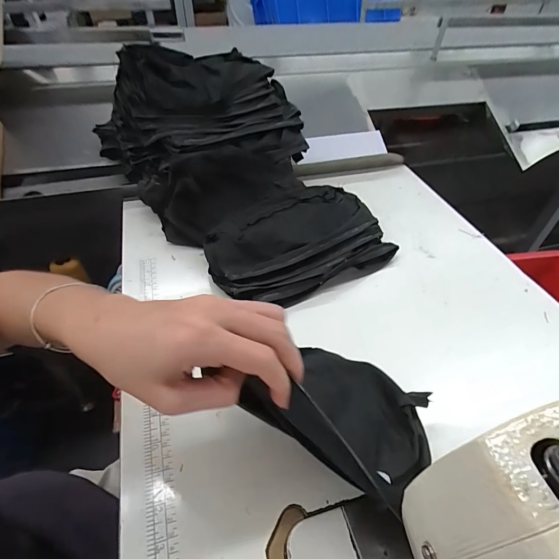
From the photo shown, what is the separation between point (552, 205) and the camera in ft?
3.721

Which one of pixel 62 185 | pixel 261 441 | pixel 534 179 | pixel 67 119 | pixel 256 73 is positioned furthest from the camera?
pixel 534 179

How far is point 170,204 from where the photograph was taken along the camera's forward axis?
491 millimetres

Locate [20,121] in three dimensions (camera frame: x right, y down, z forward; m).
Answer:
(-0.613, -0.373, 0.839)

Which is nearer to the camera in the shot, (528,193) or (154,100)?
(154,100)

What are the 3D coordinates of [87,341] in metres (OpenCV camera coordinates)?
(-0.114, 0.037, 0.210)

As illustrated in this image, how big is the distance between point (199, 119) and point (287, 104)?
0.171 m

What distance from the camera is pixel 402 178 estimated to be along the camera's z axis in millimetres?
681

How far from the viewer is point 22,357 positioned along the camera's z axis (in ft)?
2.818

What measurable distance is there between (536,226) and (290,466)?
51.64 inches

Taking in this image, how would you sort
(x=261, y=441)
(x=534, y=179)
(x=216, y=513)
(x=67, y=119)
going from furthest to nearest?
(x=534, y=179) → (x=67, y=119) → (x=261, y=441) → (x=216, y=513)

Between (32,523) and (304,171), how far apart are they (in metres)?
0.626

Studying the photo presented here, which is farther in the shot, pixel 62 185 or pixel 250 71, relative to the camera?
pixel 62 185

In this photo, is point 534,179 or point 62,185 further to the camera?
point 534,179

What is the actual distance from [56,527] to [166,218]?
15.07 inches

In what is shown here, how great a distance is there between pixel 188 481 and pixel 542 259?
1125 millimetres

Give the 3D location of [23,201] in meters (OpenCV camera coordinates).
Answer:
(-0.401, -0.122, 0.556)

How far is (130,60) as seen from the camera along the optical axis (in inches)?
24.17

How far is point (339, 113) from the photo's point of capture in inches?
45.76

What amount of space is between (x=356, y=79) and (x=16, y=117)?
865 millimetres

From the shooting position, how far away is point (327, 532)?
0.276m

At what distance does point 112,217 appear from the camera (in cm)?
66.4

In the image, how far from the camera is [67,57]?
0.867m
